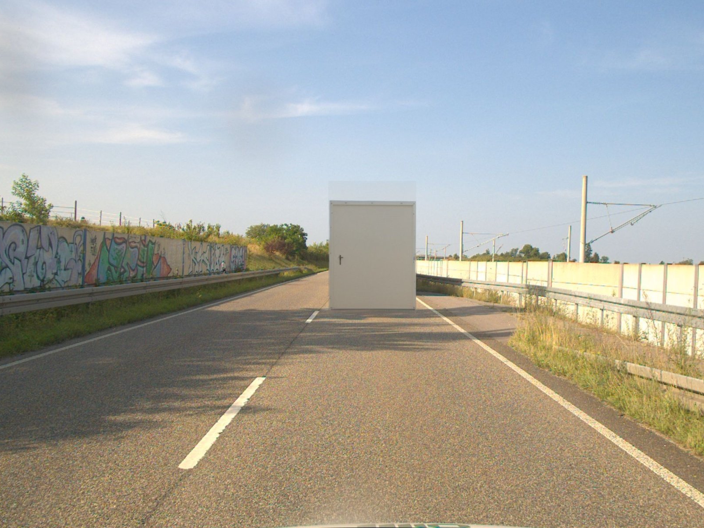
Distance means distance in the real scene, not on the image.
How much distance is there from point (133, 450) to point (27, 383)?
11.6 feet

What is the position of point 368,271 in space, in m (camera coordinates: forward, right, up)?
(33.79, 0.80, -0.36)

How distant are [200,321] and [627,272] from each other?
69.6 ft

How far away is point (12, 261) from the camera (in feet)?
56.6

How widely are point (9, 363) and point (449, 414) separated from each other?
21.2ft

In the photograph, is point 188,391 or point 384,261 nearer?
point 188,391

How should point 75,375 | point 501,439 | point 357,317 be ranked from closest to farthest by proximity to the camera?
point 501,439
point 75,375
point 357,317

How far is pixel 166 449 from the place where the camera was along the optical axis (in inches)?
226

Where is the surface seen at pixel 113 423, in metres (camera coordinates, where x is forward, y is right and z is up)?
(6.59, -2.18, -1.39)

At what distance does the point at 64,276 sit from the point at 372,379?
14.0 metres

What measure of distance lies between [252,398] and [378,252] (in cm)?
2532

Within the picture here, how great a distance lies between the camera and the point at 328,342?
12.8m

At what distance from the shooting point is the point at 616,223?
38.1 meters

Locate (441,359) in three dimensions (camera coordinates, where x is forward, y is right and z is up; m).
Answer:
(10.74, 1.35, -1.38)

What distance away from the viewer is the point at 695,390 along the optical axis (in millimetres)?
6628

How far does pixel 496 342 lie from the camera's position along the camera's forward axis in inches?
509

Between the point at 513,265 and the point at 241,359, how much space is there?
45.7m

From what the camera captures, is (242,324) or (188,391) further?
(242,324)

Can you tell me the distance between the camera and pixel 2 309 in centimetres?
1204

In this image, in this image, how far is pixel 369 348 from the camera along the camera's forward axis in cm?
1201

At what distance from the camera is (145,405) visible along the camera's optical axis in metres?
7.35

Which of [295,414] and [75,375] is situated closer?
[295,414]

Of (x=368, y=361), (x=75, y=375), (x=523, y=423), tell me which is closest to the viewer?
(x=523, y=423)
